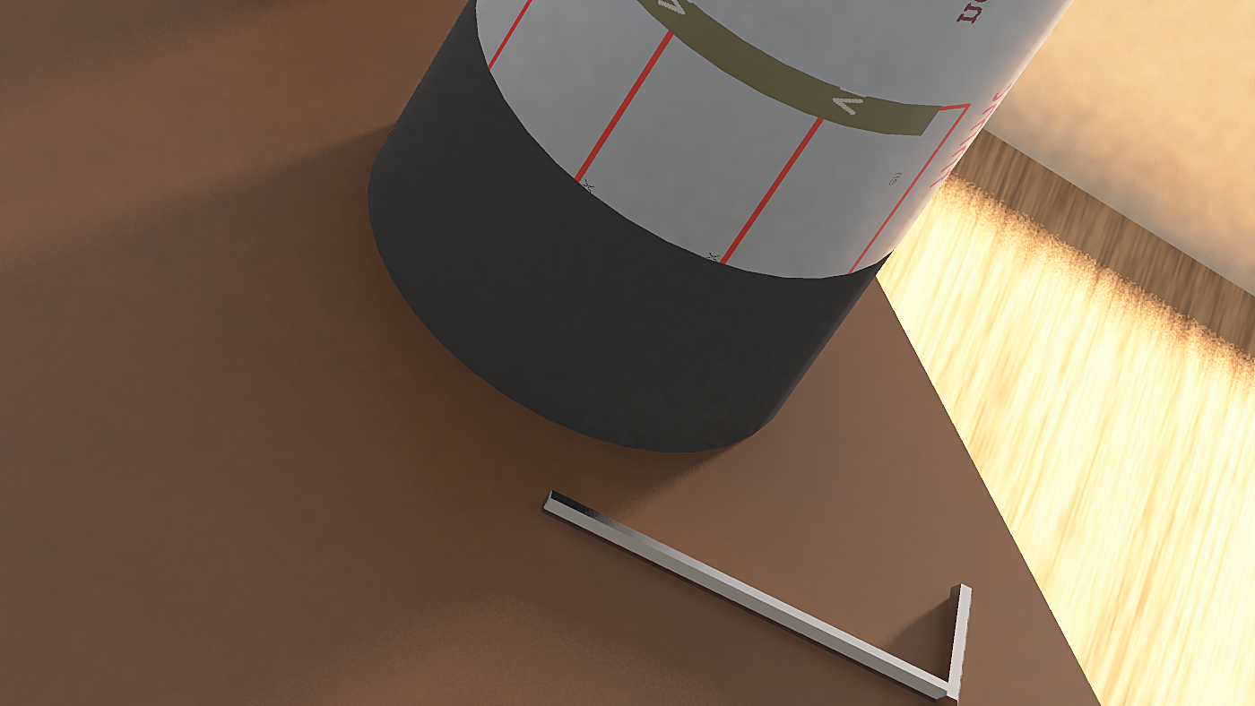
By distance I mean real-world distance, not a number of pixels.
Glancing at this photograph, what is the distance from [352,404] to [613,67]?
64 millimetres

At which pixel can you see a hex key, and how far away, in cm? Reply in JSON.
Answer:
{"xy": [780, 610], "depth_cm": 61.8}

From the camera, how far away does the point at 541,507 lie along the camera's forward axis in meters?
0.613

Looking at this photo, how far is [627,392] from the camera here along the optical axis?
62.5cm

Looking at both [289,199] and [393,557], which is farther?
[289,199]

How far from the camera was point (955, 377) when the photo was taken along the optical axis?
176.8cm

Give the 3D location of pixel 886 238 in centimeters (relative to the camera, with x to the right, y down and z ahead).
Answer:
(3.9, -1.7, 61.9)

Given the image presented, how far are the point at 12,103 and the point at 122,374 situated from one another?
0.054m

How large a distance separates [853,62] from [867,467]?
9.6 centimetres

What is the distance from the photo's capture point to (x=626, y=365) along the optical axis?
621mm

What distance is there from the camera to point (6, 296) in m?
0.592

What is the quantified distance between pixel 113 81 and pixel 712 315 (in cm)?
10.1

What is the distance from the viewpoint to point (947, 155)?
609 mm

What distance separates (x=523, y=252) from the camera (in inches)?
24.21

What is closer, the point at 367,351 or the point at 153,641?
the point at 153,641

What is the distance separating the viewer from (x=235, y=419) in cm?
59.6

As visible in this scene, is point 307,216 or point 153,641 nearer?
point 153,641

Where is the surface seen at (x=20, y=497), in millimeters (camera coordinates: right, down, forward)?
(-83, 20, 565)
